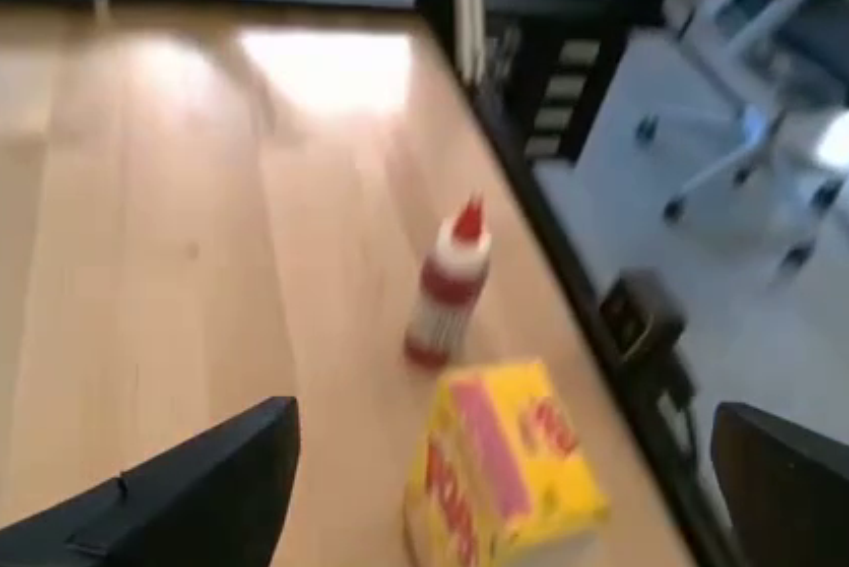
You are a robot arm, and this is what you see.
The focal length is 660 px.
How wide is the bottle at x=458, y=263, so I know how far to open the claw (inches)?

1.3

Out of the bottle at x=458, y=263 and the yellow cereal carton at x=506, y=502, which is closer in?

yellow cereal carton

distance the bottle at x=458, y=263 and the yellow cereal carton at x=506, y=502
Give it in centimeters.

14.7

